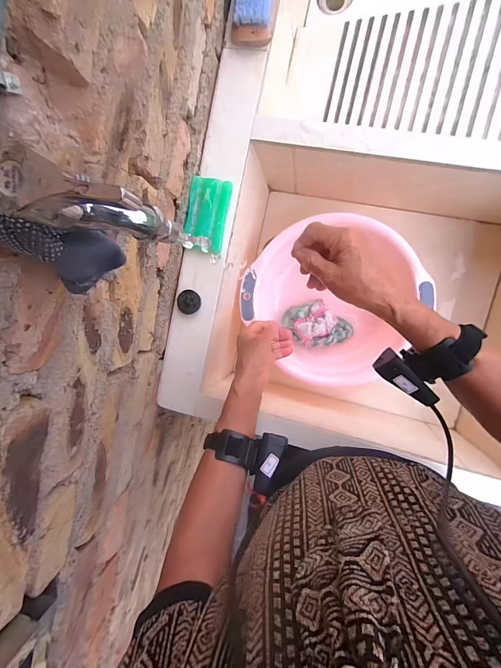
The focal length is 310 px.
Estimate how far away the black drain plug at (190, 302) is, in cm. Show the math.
Edge pixels: (188, 289), (188, 315)
Actual span ≈ 4.1 cm
Apparent span = 315 - 289 = 26 px
Distance from the camera = focal length · actual span / apparent span = 310 · 4.1 / 26 = 48.9 cm
